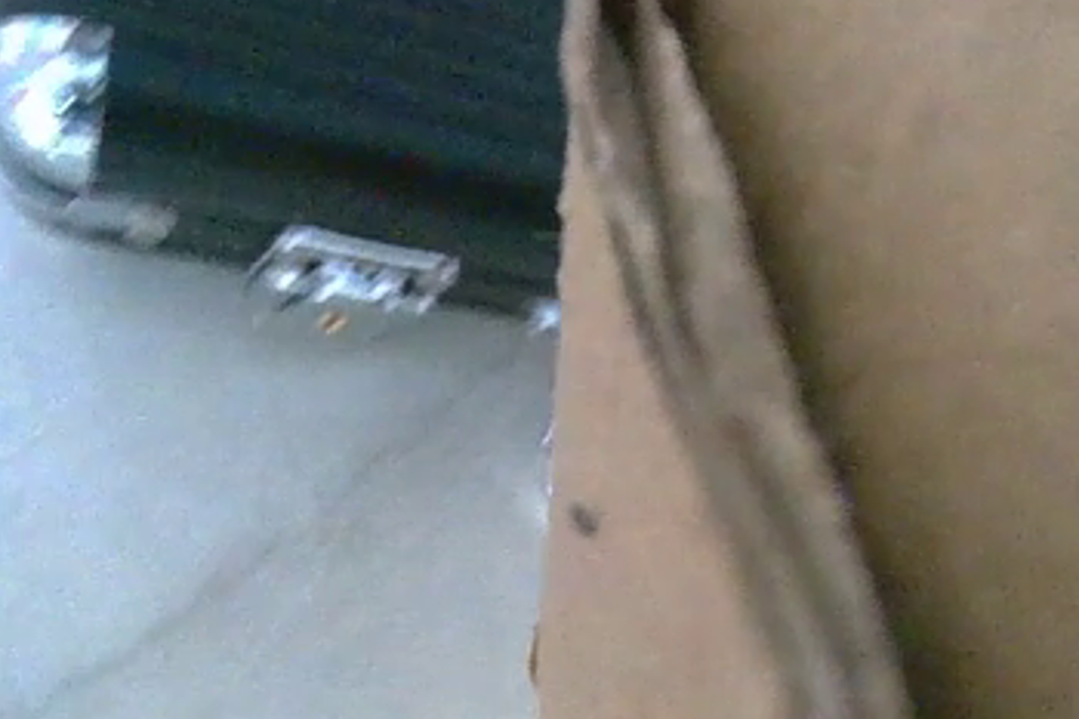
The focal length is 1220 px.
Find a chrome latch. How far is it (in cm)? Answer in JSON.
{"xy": [328, 273], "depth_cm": 17.5}
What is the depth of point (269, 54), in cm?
15.2
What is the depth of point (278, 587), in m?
0.217
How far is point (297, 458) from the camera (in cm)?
21.8
